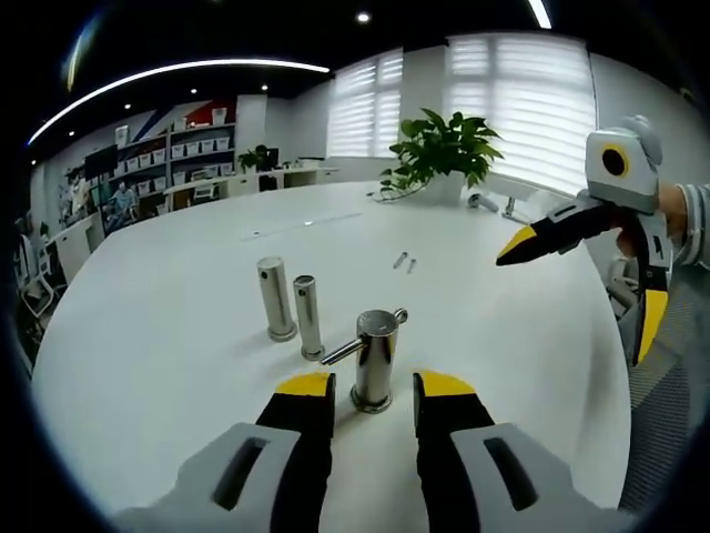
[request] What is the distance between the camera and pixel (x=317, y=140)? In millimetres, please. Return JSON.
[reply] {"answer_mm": 3845}
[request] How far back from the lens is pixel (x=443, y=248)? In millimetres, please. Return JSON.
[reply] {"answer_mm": 385}
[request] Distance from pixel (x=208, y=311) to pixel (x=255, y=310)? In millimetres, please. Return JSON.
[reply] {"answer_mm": 54}
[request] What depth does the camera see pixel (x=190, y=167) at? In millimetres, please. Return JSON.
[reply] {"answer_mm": 3056}
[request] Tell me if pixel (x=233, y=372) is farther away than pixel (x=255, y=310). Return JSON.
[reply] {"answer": false}
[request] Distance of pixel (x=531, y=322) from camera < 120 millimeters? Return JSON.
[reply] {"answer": false}
